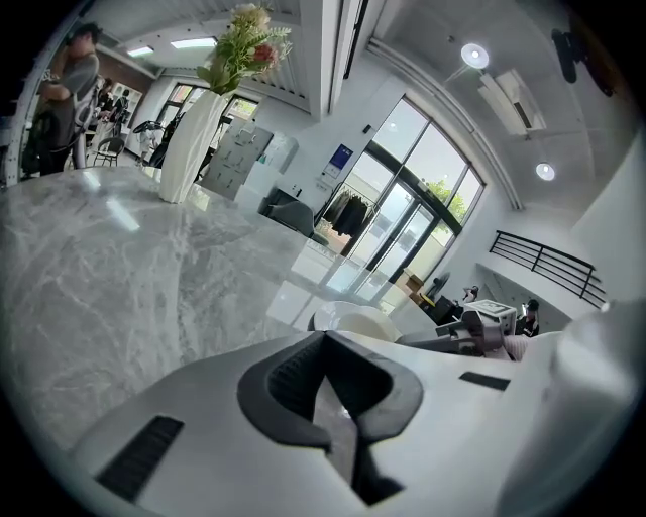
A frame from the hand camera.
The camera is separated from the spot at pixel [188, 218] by 8.3 in.
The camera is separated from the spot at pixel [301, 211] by 59.3 in.
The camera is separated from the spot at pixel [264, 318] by 6.0 in.
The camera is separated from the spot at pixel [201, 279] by 5.5 in.
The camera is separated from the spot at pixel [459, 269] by 139.6 in.
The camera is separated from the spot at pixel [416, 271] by 151.8 in.
